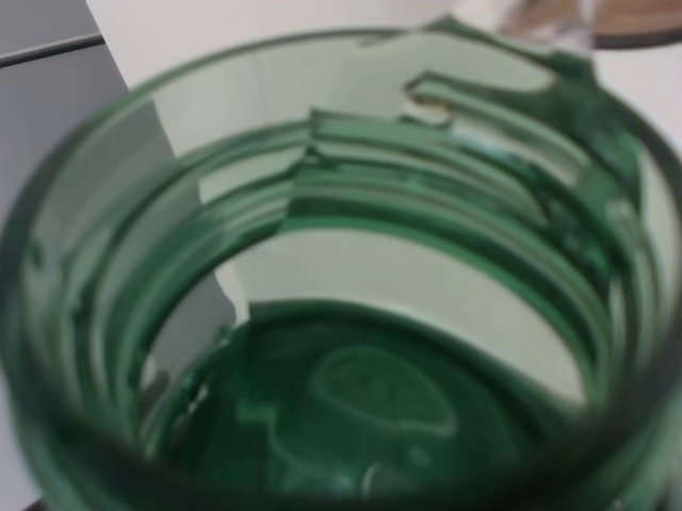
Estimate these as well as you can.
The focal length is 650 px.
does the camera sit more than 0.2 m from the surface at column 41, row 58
yep
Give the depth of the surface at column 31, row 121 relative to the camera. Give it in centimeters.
43.6 cm
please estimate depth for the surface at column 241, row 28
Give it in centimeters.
28.2 cm
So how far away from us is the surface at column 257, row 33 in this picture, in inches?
10.9 in
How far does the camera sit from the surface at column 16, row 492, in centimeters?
40.3 cm
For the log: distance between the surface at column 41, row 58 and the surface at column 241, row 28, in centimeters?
23.7 cm
